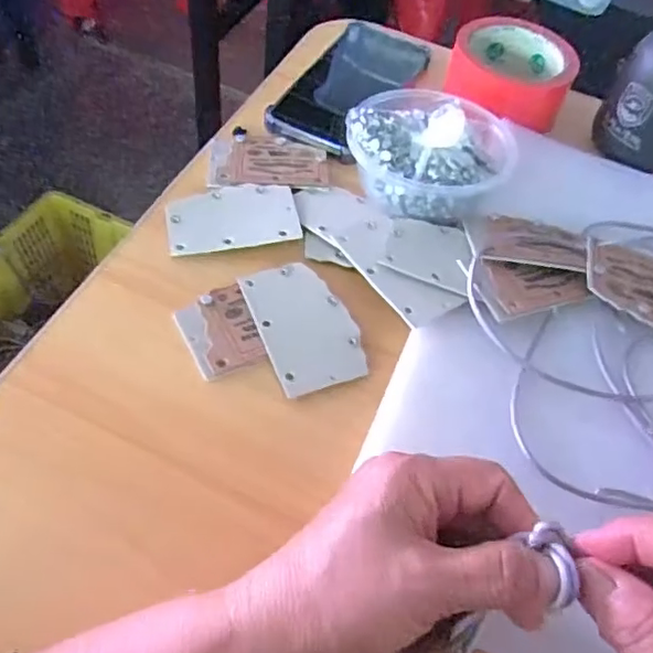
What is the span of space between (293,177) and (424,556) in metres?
0.301

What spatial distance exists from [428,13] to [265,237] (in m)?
0.967

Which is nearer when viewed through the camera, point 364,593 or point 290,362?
point 364,593

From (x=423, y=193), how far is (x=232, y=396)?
0.177 m

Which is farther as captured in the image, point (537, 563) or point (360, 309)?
point (360, 309)

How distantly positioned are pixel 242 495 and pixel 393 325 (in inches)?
5.26

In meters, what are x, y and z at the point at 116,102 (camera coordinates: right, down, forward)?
(-0.595, -0.636, 1.776)

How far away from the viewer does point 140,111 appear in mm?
1822

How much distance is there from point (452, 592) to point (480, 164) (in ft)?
0.929

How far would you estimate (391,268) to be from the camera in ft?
1.281

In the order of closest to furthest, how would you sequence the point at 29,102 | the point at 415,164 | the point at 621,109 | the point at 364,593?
the point at 364,593 < the point at 415,164 < the point at 621,109 < the point at 29,102

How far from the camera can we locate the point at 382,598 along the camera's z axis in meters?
0.212

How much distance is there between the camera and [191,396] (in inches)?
13.67

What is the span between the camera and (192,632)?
0.217m

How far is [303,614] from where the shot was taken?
0.698ft

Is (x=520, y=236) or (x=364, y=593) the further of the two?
(x=520, y=236)

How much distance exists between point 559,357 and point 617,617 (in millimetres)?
179

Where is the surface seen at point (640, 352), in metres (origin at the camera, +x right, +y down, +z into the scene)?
(0.189, 0.016, 0.377)

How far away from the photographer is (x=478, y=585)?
0.216m

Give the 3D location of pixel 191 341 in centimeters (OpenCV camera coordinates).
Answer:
(-7.8, 0.9, 36.4)

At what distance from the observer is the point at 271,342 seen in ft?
1.192

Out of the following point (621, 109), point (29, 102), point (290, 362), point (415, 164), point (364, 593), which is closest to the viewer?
point (364, 593)

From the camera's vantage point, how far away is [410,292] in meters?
0.383
